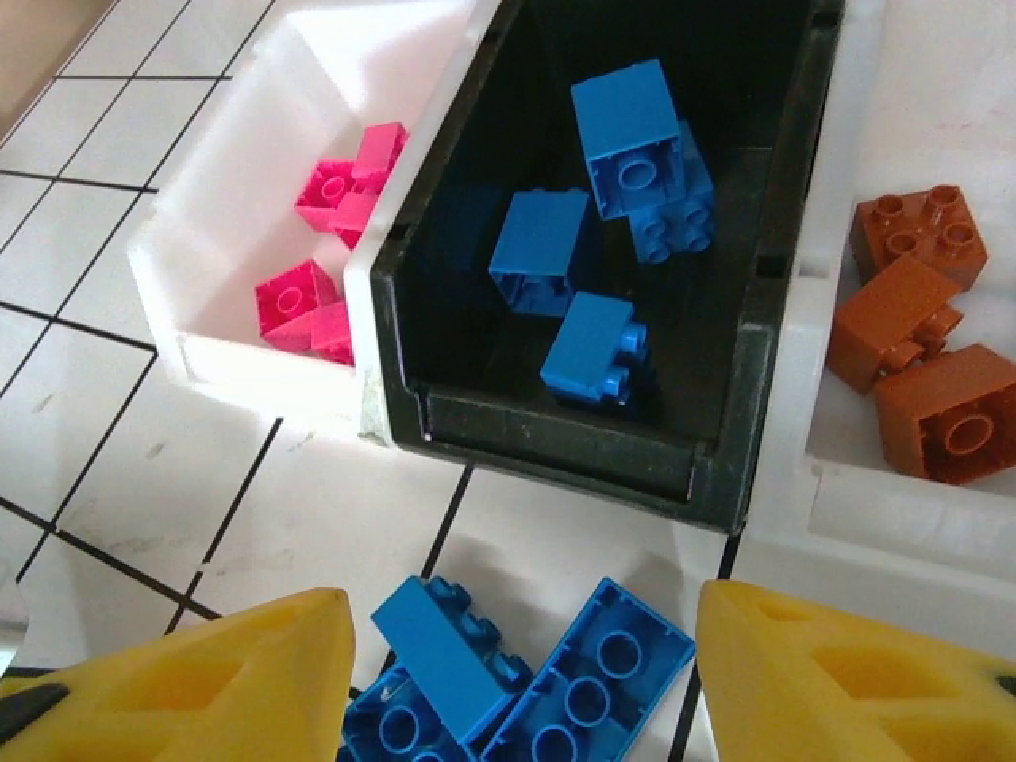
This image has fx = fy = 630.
Splitting the picture with one vertical line so the blue brick at [446, 646] and the orange-brown brick at [946, 411] land on different sides, which side gets the blue brick at [446, 646]: right or left?
Answer: left
Of left or right, which half of the picture lacks the part of the shallow black rectangular tray at [746, 62]?
Answer: left
If this image were rotated 180 degrees, on which side of the blue brick at [446, 646] would the orange-brown lego at [894, 324] be, left or right?
Answer: left
From the middle of the image, which direction, left or right, should a sideways sweep go so that it meets the orange-brown brick at [946, 411] on its way to the border?
Answer: right
